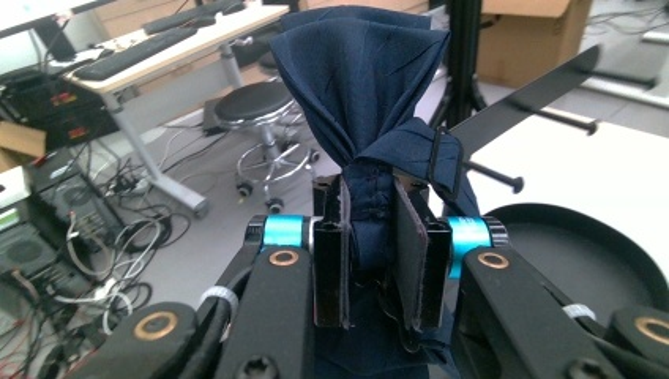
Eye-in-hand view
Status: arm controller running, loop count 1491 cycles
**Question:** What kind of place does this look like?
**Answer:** A cluttered lab or workshop

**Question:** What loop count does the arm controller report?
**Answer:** 1491 cycles

**Question:** I need to know: is pixel (x=190, y=27) nearer the camera than pixel (x=38, y=341) is?
**Answer:** nope

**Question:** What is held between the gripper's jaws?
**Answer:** Dark blue folded fabric

**Question:** Between pixel (x=190, y=49) and the bar located at (x=529, y=95), which is nearer the lens? Tell me briefly.
**Answer:** The bar located at (x=529, y=95).

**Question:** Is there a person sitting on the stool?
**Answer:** No, it's empty

**Question:** Looking at this photo, what's the depth of pixel (x=71, y=333)? Round it. Tell me briefly.
**Answer:** Close to 1.1 meters.

